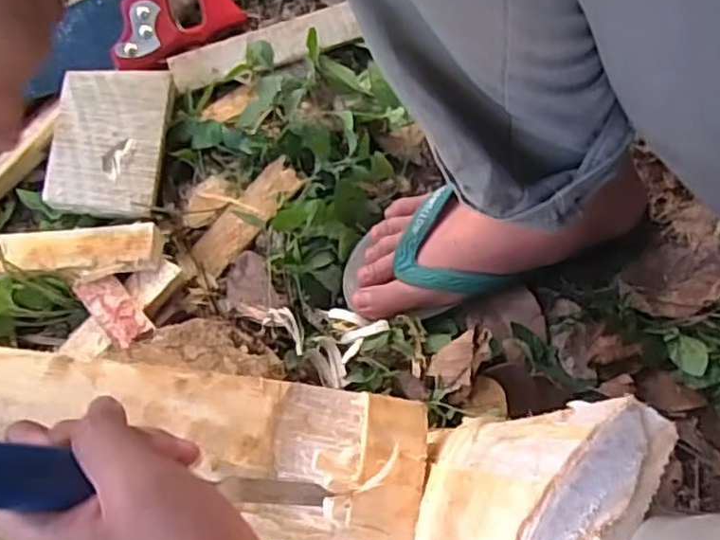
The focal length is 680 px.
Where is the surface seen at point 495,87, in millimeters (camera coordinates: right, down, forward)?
(75, -101, 384)

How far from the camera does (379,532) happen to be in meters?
0.397

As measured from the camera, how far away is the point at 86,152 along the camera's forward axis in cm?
58.6

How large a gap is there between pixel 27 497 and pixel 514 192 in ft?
1.067

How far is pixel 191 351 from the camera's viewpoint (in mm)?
453

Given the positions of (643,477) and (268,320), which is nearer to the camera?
(643,477)

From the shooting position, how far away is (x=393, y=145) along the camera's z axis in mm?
627

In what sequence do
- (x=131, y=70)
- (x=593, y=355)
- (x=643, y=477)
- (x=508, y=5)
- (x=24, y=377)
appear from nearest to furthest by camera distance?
(x=643, y=477) < (x=508, y=5) < (x=24, y=377) < (x=593, y=355) < (x=131, y=70)

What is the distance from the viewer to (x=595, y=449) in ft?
0.716

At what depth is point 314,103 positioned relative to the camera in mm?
641

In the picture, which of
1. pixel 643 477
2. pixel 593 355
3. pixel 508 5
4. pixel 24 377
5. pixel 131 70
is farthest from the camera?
pixel 131 70

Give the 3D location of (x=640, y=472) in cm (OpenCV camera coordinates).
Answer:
(9.0, 6.5, 22.0)

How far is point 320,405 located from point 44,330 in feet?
1.021

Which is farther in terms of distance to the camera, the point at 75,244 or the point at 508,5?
the point at 75,244

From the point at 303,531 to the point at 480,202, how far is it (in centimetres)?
23.0

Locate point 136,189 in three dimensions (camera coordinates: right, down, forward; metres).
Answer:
(-0.196, -0.070, 0.590)

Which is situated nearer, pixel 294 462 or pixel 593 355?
pixel 294 462

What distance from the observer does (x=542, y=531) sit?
0.210 metres

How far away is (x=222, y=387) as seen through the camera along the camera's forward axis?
0.385 meters

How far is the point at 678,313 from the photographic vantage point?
0.530 meters

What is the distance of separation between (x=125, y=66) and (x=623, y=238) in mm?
470

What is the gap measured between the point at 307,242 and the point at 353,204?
0.053 metres

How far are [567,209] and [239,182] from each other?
29.6 centimetres
